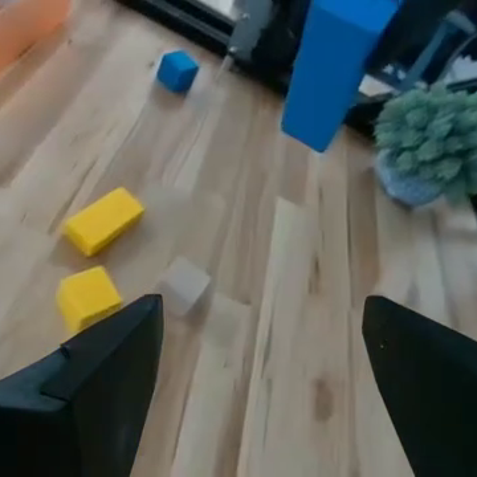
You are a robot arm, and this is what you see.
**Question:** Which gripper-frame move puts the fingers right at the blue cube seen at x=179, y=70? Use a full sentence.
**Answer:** Reaching the blue cube seen at x=179, y=70 means the fingers travel 0.069 m to the left, 0.072 m up and 0.403 m forward.

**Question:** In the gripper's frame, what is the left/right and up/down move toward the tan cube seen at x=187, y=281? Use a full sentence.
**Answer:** To center the tan cube seen at x=187, y=281 on the tool axis, the gripper moves 0.043 m to the left and 0.079 m down.

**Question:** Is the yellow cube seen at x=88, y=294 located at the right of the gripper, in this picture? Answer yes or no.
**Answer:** no

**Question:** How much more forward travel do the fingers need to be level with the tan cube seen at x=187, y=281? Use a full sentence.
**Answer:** Projected onto the approach axis, the distance from the fingertips to the tan cube seen at x=187, y=281 comes to 0.190 m.

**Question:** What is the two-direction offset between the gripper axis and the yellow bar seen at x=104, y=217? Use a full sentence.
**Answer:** To center the yellow bar seen at x=104, y=217 on the tool axis, the gripper moves 0.110 m to the left and 0.040 m down.

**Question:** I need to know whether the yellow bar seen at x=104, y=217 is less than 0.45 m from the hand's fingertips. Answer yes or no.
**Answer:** yes

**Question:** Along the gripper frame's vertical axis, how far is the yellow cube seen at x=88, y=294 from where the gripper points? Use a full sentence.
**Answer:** The up/down offset of the yellow cube seen at x=88, y=294 from the tool axis, in gripper coordinates, is 0.070 m down.

